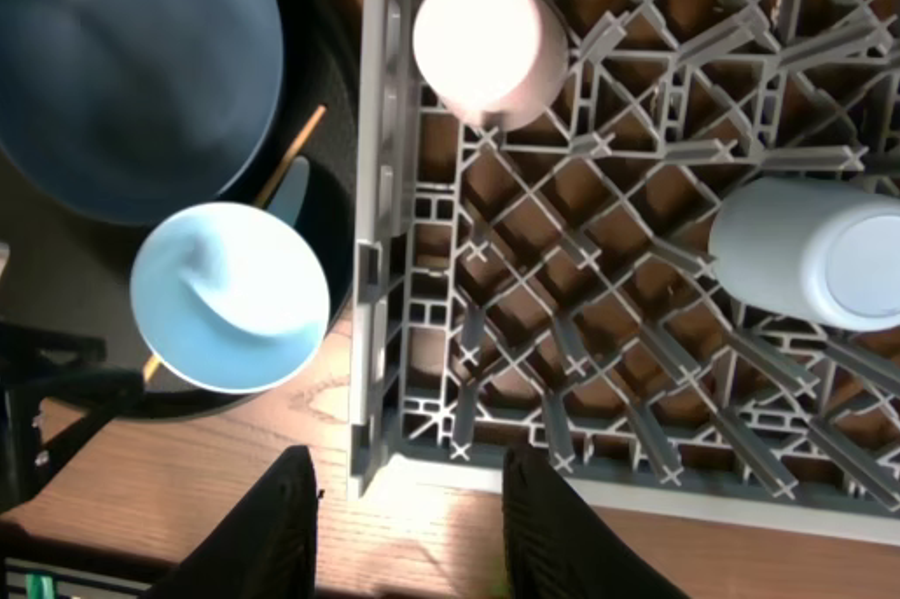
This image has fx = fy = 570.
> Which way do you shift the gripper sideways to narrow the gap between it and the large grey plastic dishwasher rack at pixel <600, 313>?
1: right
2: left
1
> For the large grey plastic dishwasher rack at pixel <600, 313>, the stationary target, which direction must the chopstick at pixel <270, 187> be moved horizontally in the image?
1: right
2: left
1
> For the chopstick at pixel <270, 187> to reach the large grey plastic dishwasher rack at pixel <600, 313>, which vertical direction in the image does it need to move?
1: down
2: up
1
